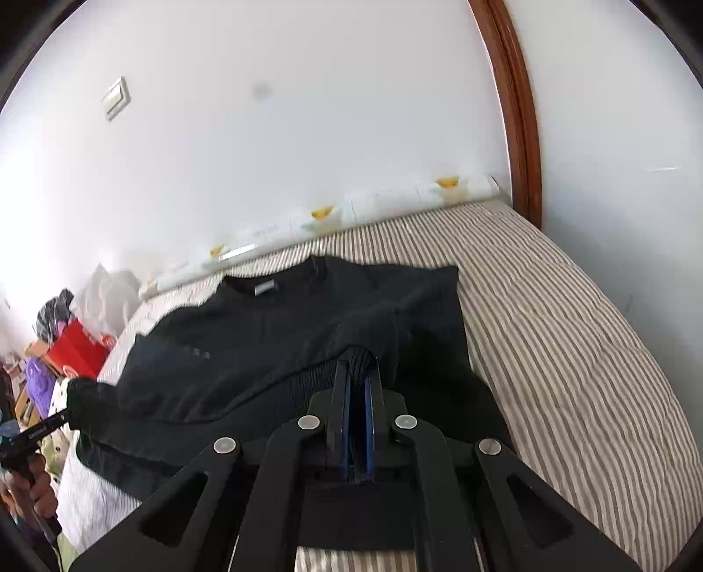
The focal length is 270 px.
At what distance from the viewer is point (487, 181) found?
43.3 cm

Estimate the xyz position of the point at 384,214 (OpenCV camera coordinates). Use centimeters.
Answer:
(5.3, -14.8, 47.0)

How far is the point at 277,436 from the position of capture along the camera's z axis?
70mm

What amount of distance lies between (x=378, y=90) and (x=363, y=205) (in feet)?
0.730

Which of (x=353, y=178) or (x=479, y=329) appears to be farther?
(x=353, y=178)

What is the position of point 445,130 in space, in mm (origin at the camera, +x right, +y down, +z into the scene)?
(169, -314, 421)

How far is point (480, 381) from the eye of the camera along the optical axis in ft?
0.626

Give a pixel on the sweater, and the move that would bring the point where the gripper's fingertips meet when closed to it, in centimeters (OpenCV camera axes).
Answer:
(273, 334), offset (-9.5, 0.5, 16.8)

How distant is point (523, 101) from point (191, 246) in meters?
0.764

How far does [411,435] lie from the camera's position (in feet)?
0.234

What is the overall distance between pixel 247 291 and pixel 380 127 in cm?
36.4

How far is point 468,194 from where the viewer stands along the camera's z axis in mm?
439

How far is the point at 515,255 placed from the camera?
1.027ft

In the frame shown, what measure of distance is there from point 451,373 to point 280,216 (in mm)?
448

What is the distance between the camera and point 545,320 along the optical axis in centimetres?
22.5

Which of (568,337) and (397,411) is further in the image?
(568,337)

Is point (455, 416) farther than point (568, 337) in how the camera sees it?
No

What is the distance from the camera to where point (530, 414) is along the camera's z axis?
0.547 ft
